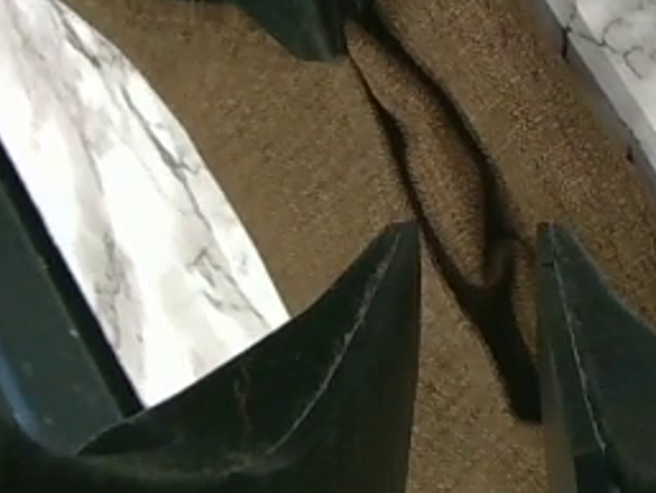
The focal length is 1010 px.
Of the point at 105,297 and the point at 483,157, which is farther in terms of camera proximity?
the point at 105,297

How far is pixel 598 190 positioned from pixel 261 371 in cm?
9.6

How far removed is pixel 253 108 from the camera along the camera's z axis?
227 mm

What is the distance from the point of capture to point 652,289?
0.169m

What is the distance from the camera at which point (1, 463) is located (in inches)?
1.68

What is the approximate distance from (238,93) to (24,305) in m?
0.182

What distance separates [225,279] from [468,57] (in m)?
0.124

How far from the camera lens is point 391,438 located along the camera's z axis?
12.1cm

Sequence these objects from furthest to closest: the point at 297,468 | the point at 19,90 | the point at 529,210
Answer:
1. the point at 19,90
2. the point at 529,210
3. the point at 297,468

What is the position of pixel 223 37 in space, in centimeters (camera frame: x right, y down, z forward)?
(-2.3, -4.6, 22.5)

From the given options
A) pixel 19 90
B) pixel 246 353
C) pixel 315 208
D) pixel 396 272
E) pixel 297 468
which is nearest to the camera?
pixel 297 468

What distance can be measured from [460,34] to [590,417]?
0.373 ft

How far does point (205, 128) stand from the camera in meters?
0.240

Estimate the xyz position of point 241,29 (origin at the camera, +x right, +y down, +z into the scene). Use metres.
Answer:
(-0.019, -0.047, 0.221)

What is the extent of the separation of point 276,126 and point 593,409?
150 millimetres

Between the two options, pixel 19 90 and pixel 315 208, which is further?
pixel 19 90

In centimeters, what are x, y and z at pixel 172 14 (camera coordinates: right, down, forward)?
(-3.4, -5.2, 22.9)

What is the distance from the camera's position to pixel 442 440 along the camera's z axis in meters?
0.202

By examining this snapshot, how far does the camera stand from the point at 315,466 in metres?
0.080

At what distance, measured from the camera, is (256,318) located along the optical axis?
28.0 cm

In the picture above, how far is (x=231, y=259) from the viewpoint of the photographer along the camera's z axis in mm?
280
